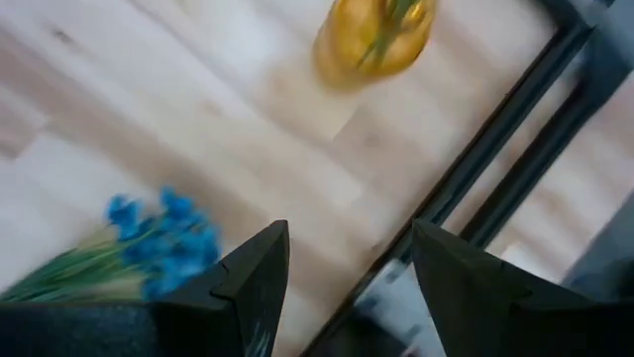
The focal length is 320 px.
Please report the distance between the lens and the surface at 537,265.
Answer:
Approximately 36.2 cm.
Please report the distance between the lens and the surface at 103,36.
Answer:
Approximately 25.0 cm.
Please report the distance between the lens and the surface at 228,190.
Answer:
Approximately 28.5 cm.
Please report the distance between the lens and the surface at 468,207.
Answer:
Approximately 32.8 cm.
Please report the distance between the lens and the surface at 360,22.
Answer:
Approximately 19.2 cm.
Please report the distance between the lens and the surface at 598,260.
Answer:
Approximately 38.5 cm.
